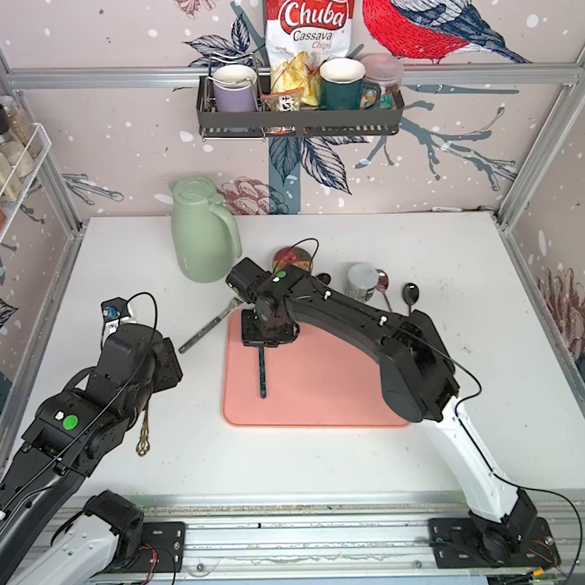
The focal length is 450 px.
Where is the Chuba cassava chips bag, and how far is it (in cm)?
(311, 16), 80.6 cm
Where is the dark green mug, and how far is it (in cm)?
(344, 83), 80.9 cm
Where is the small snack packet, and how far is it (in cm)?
(291, 100), 85.9 cm
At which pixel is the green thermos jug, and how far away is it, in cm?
(205, 230), 96.7 cm
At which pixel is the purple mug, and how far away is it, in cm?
(234, 85), 80.5 cm
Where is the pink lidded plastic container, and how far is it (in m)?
(388, 70), 0.861 m
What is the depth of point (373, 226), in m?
1.23
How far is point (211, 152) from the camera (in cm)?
113.4
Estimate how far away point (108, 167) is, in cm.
114.3
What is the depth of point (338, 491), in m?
0.81
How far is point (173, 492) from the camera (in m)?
0.81
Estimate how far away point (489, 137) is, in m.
1.12
